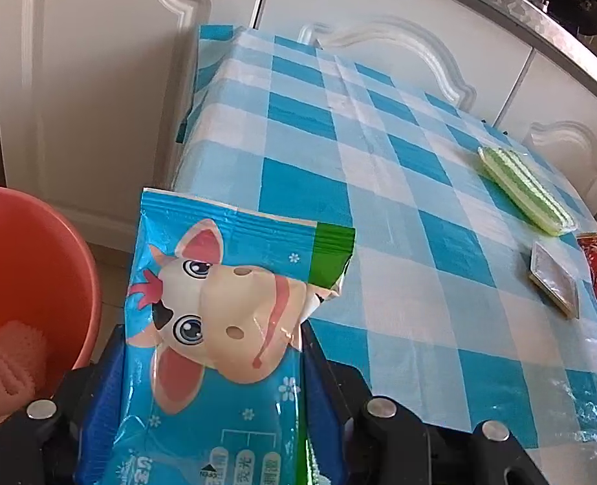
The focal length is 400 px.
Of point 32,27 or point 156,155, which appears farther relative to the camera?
point 156,155

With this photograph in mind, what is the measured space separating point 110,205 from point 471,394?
2.185ft

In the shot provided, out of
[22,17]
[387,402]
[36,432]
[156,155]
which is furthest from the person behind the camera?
[156,155]

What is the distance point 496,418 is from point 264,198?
171 millimetres

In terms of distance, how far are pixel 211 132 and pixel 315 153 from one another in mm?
73

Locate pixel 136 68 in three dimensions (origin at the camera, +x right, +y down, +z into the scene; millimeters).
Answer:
(-222, -250, 492)

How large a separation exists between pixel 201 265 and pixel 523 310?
0.750 feet

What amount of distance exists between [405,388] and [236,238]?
99mm

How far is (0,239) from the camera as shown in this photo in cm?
25.8

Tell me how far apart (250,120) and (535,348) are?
25.2 cm

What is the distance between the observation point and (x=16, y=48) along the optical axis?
0.43 meters

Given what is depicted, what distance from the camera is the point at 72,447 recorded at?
63 millimetres

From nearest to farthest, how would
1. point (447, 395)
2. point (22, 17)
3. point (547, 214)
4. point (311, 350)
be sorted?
1. point (311, 350)
2. point (447, 395)
3. point (547, 214)
4. point (22, 17)

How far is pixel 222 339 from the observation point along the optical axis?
0.11 m

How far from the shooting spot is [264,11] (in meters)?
0.46

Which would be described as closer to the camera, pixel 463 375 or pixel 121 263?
pixel 463 375

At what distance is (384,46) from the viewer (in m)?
0.50

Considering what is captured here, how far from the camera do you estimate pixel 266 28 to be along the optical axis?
0.47m

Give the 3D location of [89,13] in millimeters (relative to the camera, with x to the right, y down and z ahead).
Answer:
(-272, -320, 424)

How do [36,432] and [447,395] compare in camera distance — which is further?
[447,395]

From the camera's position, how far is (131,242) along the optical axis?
2.406 feet

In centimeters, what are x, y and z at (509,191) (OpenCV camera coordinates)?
(22.1, -5.0, 36.8)

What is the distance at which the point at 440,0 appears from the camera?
17.68 inches
